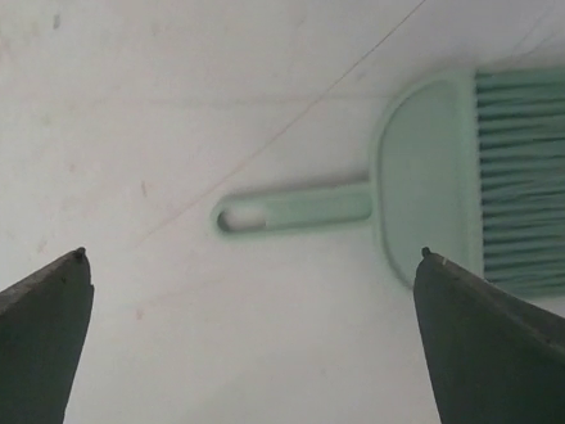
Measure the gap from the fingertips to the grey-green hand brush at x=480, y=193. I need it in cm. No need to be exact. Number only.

17

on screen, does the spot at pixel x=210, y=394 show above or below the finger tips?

below

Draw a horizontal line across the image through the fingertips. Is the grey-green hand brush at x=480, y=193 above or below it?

above

